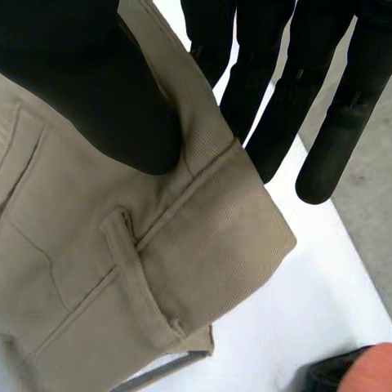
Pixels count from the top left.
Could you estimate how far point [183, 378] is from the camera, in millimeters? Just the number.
298
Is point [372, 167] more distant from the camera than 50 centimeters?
yep
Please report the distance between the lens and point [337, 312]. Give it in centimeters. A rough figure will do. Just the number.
50
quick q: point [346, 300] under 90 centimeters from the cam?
yep
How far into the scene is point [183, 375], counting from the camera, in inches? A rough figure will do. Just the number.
12
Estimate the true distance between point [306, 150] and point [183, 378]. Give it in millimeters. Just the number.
554
